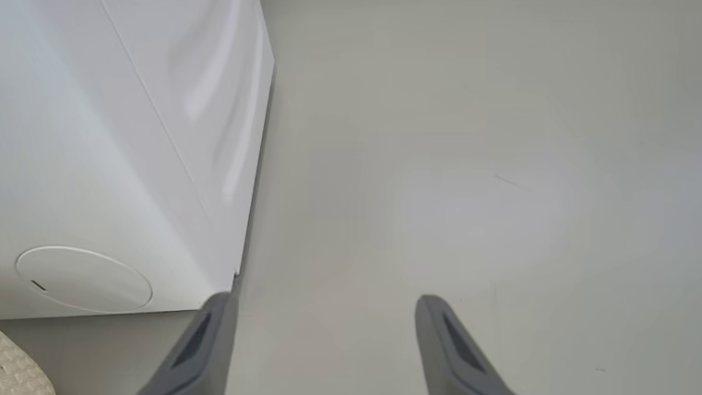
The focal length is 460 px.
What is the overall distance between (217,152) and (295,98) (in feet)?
0.77

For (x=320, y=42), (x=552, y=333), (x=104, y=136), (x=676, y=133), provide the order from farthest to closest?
(x=320, y=42) > (x=676, y=133) > (x=552, y=333) > (x=104, y=136)

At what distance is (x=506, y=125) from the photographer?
0.52 metres

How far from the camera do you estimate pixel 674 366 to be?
32.4 centimetres

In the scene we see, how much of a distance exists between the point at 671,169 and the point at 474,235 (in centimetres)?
19.7

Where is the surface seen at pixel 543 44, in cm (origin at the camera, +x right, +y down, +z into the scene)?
(24.0, -19.0, 60.5)

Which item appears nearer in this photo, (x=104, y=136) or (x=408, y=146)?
(x=104, y=136)

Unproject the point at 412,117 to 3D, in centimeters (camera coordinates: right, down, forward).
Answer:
(7.0, -9.1, 54.3)

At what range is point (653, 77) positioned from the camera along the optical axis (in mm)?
536

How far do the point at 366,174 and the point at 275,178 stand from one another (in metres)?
0.10

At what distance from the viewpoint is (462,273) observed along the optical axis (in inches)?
15.56

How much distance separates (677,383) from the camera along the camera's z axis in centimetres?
31.6

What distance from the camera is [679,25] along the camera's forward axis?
1.960ft

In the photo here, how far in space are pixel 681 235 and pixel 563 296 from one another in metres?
0.12

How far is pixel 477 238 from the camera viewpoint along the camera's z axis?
0.42 metres

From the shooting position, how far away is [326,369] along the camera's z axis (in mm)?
350

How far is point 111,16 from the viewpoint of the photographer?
0.24 meters

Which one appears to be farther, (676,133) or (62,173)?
(676,133)

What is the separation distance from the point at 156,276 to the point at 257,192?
0.17 m

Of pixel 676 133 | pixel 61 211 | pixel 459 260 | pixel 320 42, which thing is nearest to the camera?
pixel 61 211

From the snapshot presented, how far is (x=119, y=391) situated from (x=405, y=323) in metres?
0.25

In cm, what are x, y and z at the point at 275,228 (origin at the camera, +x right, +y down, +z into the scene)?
(-7.9, 3.3, 45.9)

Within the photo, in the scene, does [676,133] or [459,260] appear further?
[676,133]
